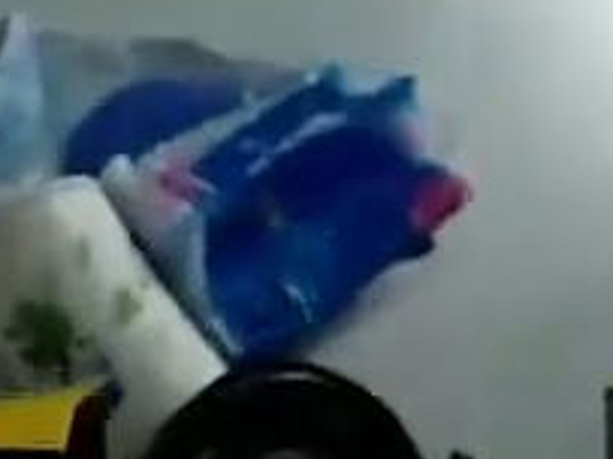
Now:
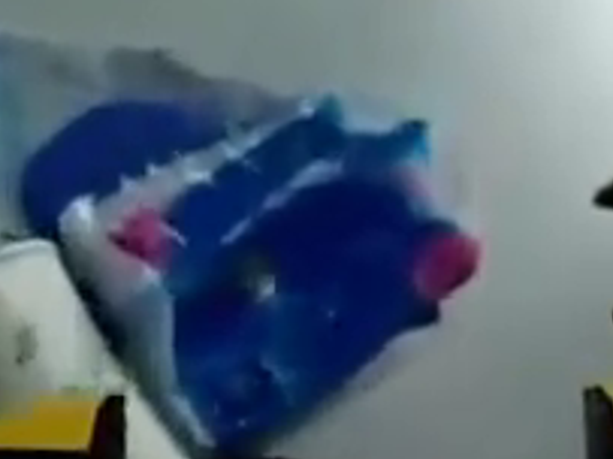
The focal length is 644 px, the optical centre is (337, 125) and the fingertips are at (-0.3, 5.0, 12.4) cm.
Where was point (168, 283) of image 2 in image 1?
[202, 211]
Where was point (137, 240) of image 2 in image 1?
[171, 186]
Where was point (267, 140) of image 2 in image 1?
[279, 103]
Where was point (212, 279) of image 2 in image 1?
[237, 213]
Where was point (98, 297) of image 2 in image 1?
[139, 231]
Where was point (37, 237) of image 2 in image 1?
[88, 176]
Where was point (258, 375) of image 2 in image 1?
[279, 296]
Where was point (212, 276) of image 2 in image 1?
[237, 210]
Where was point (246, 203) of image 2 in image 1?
[262, 149]
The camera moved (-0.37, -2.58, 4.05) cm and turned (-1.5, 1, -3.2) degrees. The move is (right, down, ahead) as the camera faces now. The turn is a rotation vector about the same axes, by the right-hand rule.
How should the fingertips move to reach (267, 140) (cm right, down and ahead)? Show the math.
In image 1: (279, 103)
Lens distortion: small
Corrected for the turn = (279, 103) rotated by (1.5, -1, 3.2) degrees = (269, 83)
Disparity in y = 83 - 140 = -57 px
Pixels from centre = 83 - 125 = -42 px
Depth = (focal length * move down - pixels from centre * move ahead) / disparity = (644 * (-2.58) - (-42) * 4.05) / (-57) = (-1661.52 - (-170.1)) / (-57) = -1491.42 / (-57) = 26.2 cm
Right of the camera = (x - centre x) * depth / focal length = (267 - 337) * 26.2 / 644 = -2.8 cm
Down from the camera = (y - centre y) * depth / focal length = (140 - 125) * 26.2 / 644 = 0.6 cm
Offset = (right, down, depth) - fingertips = (-2.8, 0.6, 26.2) - (-0.3, 5.0, 12.4) = (-2.5, -4.4, 13.8) cm
Would the fingertips close on that exact spot? no
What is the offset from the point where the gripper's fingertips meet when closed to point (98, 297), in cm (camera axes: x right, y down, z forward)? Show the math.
In image 1: (139, 231)
Lens distortion: too large to triangulate
Depth by eye ~ 18.9 cm
Right of the camera ~ -7.6 cm
Down from the camera ~ 5.4 cm
Offset = (right, down, depth) - fingertips = (-7.6, 5.4, 18.9) - (-0.3, 5.0, 12.4) = (-7.3, 0.4, 6.5) cm
Would the fingertips close on that exact spot? no
